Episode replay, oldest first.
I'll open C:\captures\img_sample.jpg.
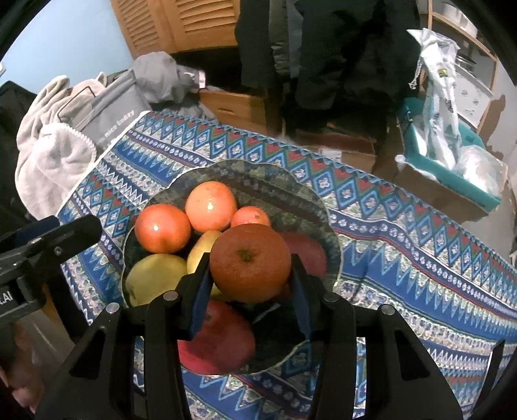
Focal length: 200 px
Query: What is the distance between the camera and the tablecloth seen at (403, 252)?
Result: It's 17 cm away.
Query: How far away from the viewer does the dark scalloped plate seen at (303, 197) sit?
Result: Looks like 22 cm.
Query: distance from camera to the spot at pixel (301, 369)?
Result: I'd say 15 cm.
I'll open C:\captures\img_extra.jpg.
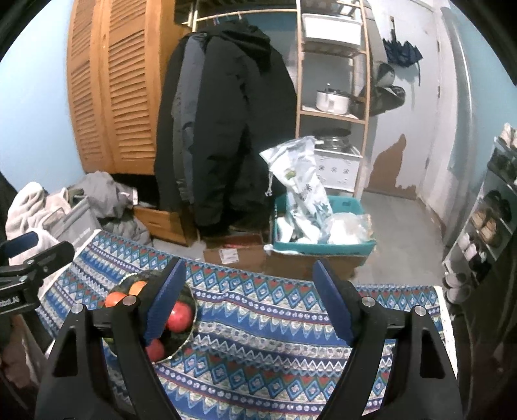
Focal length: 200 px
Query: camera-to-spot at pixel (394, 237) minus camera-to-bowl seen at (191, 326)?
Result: About 74 cm further away.
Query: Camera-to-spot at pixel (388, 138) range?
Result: 127 cm or so.
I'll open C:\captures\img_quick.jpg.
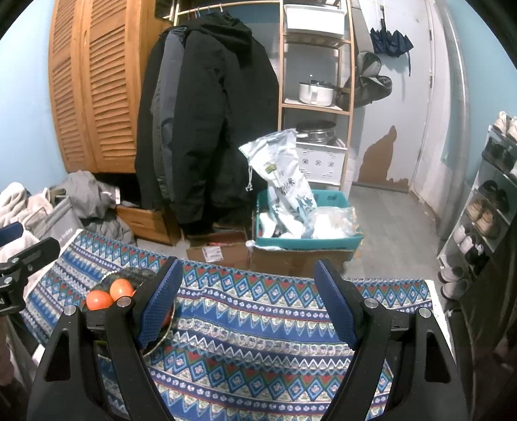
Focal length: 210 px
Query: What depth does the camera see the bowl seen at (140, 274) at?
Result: Close to 42 cm.
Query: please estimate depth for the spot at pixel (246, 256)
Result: Somewhere near 85 cm.
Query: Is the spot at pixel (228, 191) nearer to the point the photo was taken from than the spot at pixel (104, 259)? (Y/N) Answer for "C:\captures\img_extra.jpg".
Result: N
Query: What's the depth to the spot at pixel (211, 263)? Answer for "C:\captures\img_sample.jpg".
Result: Its depth is about 10 cm.
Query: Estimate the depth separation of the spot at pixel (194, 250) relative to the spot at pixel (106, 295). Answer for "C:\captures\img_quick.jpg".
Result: Depth difference is 49 cm.
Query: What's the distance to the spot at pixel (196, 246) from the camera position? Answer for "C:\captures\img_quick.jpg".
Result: Depth: 90 cm.
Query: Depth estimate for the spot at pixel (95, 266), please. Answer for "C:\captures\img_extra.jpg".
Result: The spot at pixel (95, 266) sits about 46 cm away.
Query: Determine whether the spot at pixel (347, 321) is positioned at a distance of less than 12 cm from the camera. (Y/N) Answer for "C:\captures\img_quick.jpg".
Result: Y
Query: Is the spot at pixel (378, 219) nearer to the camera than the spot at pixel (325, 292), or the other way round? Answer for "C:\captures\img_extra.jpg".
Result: It's the spot at pixel (325, 292).
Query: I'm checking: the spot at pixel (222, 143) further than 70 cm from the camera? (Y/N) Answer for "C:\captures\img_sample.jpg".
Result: N
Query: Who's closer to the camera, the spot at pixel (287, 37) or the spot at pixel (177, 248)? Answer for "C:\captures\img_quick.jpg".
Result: Going with the spot at pixel (287, 37).
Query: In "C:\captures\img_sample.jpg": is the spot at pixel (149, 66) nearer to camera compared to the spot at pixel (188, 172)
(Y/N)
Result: N
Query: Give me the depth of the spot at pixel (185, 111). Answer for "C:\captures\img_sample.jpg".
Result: Somewhere near 71 cm.
